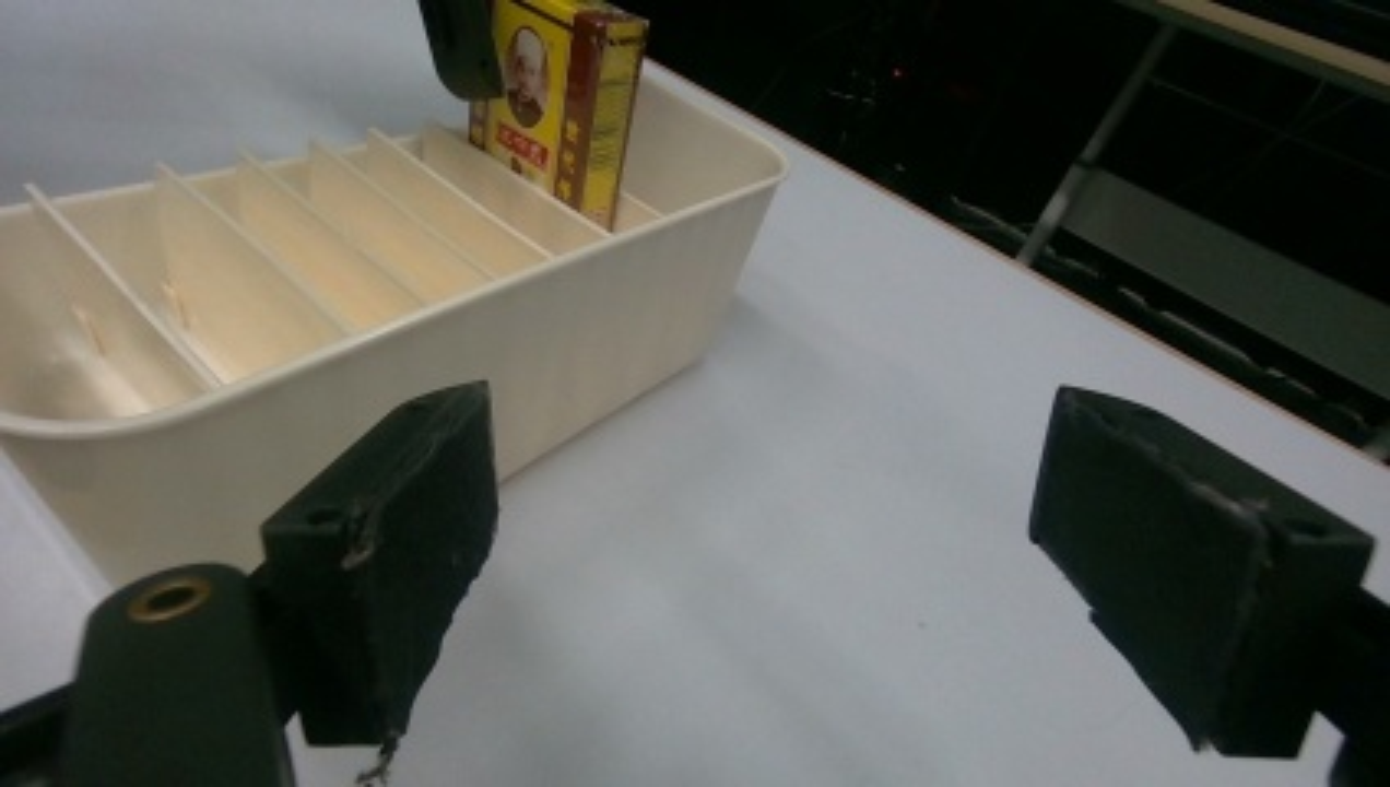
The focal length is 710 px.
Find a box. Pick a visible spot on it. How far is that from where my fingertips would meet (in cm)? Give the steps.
Where the fingertips would meet: pixel (749, 447), depth ≈ 11.2 cm
Box: pixel (572, 40), depth ≈ 23.2 cm
Forward = object depth − fingertip depth = 23.2 − 11.2 = 12.0 cm
Right of the fingertips ≈ -4.8 cm
Down from the fingertips ≈ -12.4 cm
Straight-line distance = √(forward² + right² + down²) = √(12.0² + (-4.8)² + (-12.4)²) = 17.9 cm
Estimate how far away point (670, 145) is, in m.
0.292
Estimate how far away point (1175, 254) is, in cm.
168.3
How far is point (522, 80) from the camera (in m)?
0.250
